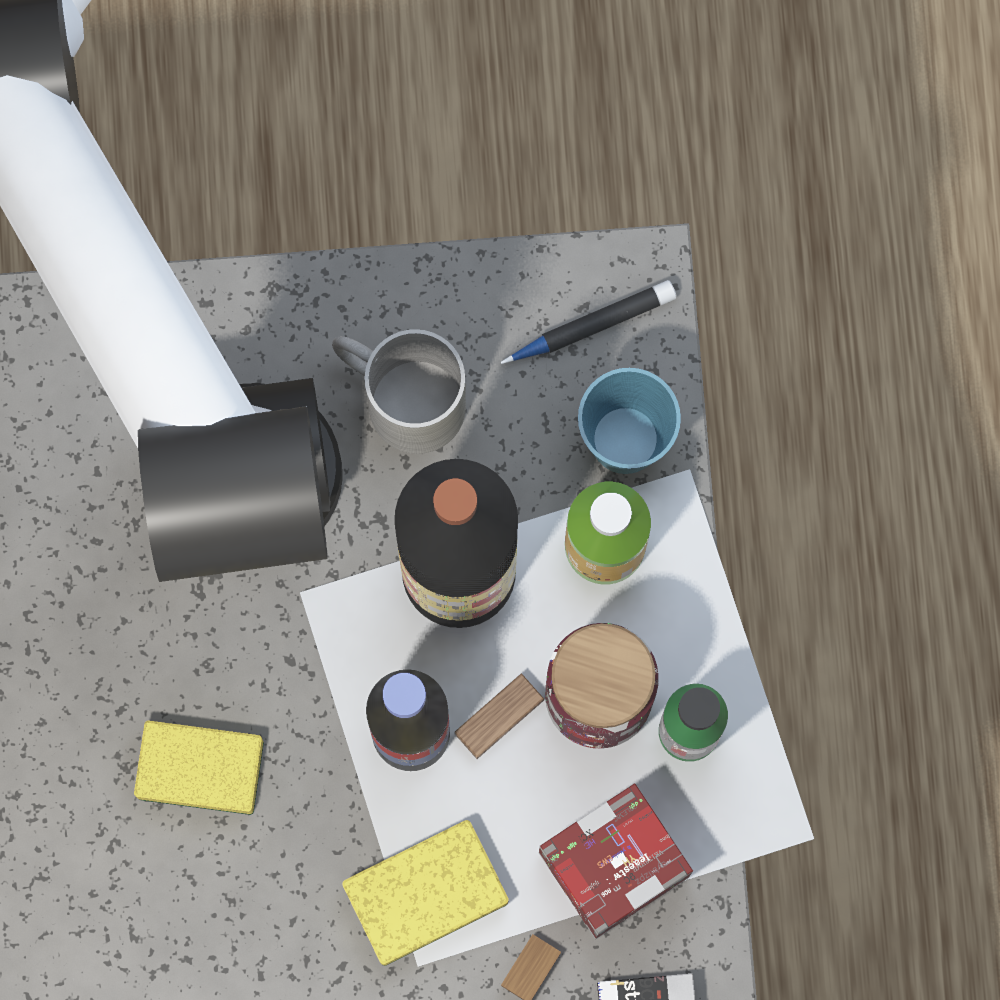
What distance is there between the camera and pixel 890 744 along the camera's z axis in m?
3.473

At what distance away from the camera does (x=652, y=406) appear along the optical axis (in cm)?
287.1

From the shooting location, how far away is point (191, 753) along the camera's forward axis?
2824 millimetres

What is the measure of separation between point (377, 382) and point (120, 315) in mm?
449

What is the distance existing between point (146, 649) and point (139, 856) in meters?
0.159

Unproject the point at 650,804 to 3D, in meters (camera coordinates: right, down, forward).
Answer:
(0.115, 0.232, 2.846)

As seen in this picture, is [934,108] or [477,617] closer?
[477,617]

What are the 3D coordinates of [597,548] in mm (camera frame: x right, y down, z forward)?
(72, 36, 2770)

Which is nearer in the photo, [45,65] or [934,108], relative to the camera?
[45,65]

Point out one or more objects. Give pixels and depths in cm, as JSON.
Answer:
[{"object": "cup", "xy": [629, 419], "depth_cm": 289.8}]

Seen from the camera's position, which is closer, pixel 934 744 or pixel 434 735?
pixel 434 735

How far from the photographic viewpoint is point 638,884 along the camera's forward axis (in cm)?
276.9

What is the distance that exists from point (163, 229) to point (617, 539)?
940 millimetres

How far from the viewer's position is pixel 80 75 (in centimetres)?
358.6

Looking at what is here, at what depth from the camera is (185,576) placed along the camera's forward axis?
7.991 feet

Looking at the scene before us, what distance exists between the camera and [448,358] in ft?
9.336

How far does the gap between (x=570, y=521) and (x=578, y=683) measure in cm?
12.7

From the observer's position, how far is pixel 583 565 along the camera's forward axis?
9.258ft
